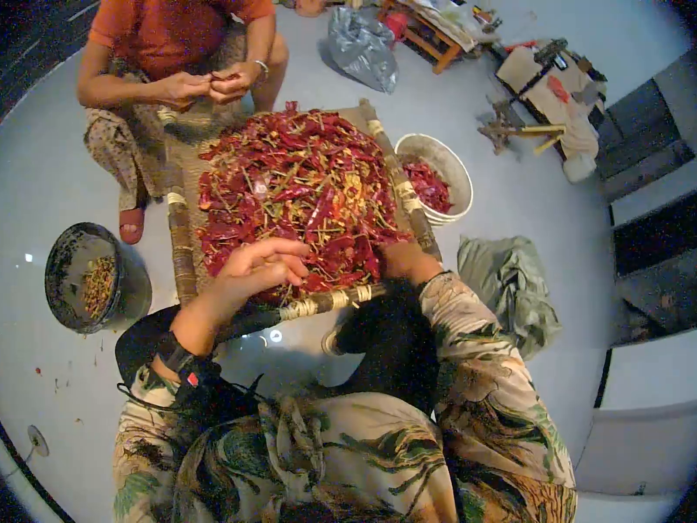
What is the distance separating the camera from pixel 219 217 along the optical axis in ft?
1.59

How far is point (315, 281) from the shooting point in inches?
21.29

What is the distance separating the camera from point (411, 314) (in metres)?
0.48

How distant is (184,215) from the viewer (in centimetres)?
43.8

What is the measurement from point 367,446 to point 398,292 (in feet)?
1.11

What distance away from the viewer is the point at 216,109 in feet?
1.83

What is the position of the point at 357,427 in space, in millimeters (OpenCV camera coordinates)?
(9, 164, 229)

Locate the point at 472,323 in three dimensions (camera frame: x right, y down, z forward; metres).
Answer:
(0.178, 0.089, 0.351)

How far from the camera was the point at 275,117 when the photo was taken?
0.60m

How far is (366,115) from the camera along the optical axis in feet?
2.45

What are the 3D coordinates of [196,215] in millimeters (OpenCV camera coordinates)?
(-310, -94, 480)

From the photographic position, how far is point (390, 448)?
20.0 cm

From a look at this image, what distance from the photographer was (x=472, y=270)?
1023 mm
